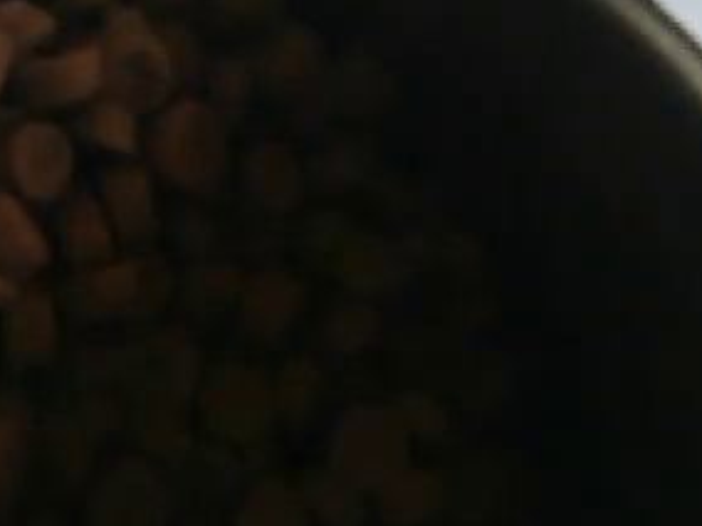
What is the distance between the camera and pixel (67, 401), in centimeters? Approx. 9.3 centimeters.
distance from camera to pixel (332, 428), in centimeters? Approx. 9.5 centimeters.
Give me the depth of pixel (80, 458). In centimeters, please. Approx. 8.8 centimeters.
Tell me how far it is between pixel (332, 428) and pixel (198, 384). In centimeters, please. Approx. 1.1 centimeters.
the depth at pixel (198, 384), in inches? Approx. 3.8 inches.
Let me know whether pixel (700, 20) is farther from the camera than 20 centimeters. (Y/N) Y.
